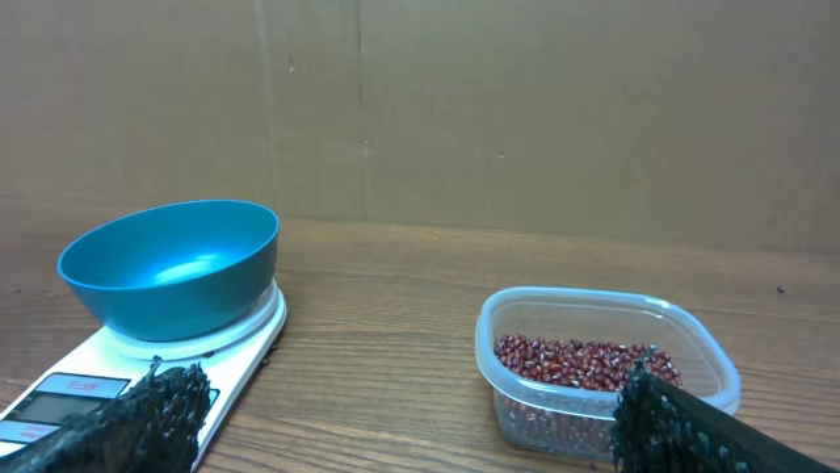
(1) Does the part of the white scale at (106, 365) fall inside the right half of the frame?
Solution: No.
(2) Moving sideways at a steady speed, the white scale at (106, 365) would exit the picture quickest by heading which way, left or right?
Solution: Left.
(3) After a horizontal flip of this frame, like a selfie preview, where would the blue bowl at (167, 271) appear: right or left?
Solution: Right.
